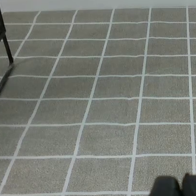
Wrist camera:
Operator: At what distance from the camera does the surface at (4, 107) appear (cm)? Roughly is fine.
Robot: 46
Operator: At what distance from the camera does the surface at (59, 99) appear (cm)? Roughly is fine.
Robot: 46
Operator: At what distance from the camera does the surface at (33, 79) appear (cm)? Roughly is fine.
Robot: 50
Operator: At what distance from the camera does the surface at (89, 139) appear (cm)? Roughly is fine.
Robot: 40
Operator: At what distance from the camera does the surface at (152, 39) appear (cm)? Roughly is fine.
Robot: 53
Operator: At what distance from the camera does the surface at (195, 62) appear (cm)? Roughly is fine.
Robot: 48
